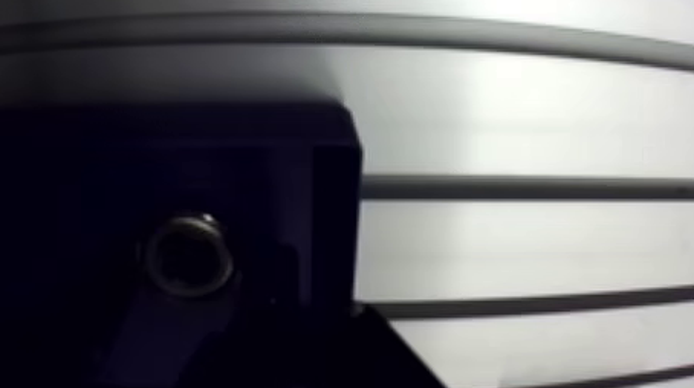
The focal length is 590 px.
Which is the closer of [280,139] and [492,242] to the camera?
[280,139]

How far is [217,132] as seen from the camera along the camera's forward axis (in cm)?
14.7

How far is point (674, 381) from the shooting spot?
0.250m

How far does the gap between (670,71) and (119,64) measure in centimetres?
17.8

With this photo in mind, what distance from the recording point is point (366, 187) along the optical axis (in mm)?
189

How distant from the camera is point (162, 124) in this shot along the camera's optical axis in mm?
150

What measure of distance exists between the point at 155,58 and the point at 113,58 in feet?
0.042

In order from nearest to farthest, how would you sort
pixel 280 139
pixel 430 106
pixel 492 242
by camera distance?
pixel 280 139
pixel 430 106
pixel 492 242

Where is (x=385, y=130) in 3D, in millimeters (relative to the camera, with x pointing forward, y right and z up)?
(177, 12, 19)

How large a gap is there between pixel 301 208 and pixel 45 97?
8.7 centimetres

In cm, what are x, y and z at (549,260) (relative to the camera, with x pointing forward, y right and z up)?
(20.5, 7.4, -2.4)

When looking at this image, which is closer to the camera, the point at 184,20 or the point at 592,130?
the point at 184,20

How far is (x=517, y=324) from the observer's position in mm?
218

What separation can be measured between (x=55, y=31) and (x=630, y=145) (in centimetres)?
19.1

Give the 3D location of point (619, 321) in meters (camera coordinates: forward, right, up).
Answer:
(0.224, 0.116, -0.053)

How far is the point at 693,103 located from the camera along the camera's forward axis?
0.593 ft

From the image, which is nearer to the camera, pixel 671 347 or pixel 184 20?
pixel 184 20

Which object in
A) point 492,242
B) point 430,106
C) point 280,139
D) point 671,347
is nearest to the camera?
point 280,139

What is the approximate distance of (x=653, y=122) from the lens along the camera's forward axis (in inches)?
7.20

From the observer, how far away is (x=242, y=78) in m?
0.165

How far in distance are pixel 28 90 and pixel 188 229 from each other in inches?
2.65

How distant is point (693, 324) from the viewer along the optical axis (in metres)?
0.231

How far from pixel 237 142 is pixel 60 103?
6.5 cm
